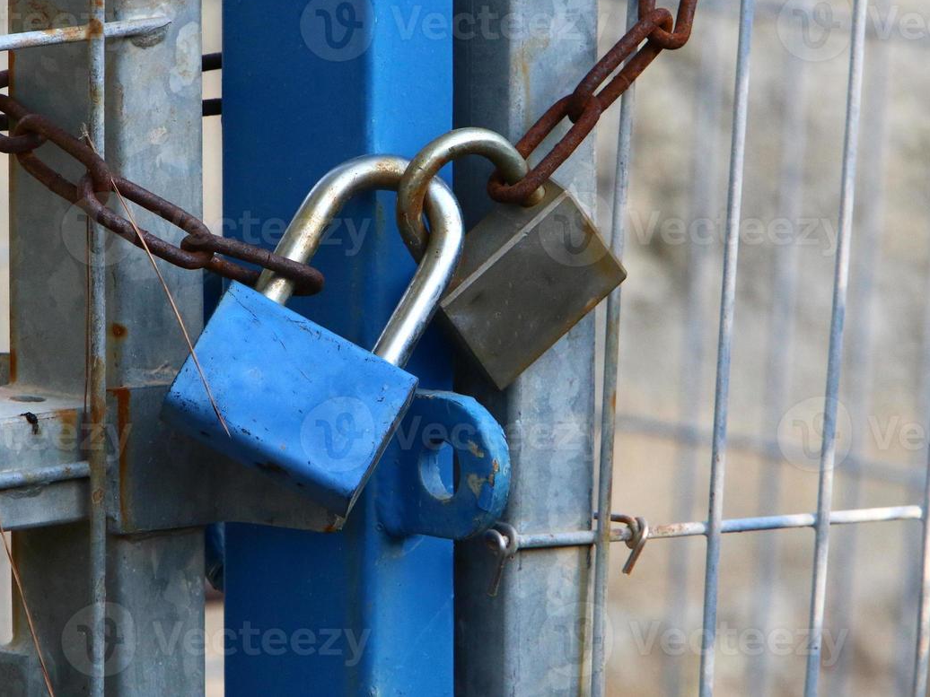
Question: What's the camera's distance to pixel (74, 237)? (in inches) Round it.
Answer: That's 25 in.

Question: Camera distance of the steel shackle loop at pixel (429, 265)? (in inches) Round it.
Answer: It's 25 in away.

Question: distance camera the blue padlock at pixel (307, 364)
(in inches) Round it.
Answer: It's roughly 24 in from the lens.

Question: From this vantage point, how far off is the silver padlock at pixel (512, 259)? (in inches) Round it.
Answer: 26 in.

Question: How far from the blue padlock at pixel (307, 364) is the steel shackle loop at pixel (429, 265)? (in inches) Round it.
Answer: 2 in or so.

Question: Please report the distance between the lens and pixel (256, 31). (in inches) Round it.
Answer: I'd say 26 in.

